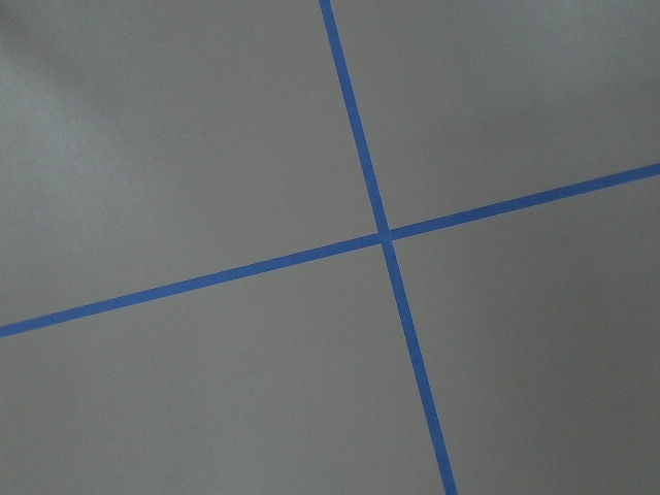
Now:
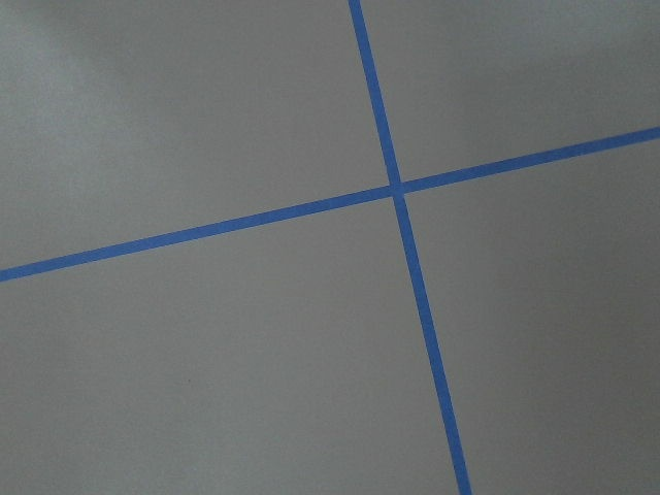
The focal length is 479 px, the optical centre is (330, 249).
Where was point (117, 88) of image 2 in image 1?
[117, 147]
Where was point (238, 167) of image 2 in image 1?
[234, 219]
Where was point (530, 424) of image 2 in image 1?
[520, 459]
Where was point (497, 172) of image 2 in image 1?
[480, 218]
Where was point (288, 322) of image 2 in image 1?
[285, 366]
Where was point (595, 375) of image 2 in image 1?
[581, 411]
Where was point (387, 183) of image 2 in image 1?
[375, 231]
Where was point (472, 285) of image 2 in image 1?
[460, 326]
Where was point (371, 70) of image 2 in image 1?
[357, 124]
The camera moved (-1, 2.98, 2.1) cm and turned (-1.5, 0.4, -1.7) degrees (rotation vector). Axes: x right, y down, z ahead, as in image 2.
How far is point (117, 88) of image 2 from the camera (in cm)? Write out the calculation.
In image 1: (117, 147)
Lens distortion: small
Corrected for the turn = (117, 147) rotated by (1.5, -0.4, 1.7) degrees = (115, 127)
Disparity in y = 127 - 88 = 39 px
Pixels from centre = 127 - 249 = -122 px
Depth = (focal length * move down - pixels from centre * move ahead) / disparity = (479 * 2.98 - (-122) * 2.1) / 39 = (1427.42 - (-256.2)) / 39 = 1683.62 / 39 = 43.2 cm
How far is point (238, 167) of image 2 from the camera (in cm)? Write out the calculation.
In image 1: (234, 219)
Lens distortion: small
Corrected for the turn = (234, 219) rotated by (1.5, -0.4, 1.7) degrees = (231, 203)
Disparity in y = 203 - 167 = 36 px
Pixels from centre = 203 - 249 = -46 px
Depth = (focal length * move down - pixels from centre * move ahead) / disparity = (479 * 2.98 - (-46) * 2.1) / 36 = (1427.42 - (-96.6)) / 36 = 1524.02 / 36 = 42.3 cm
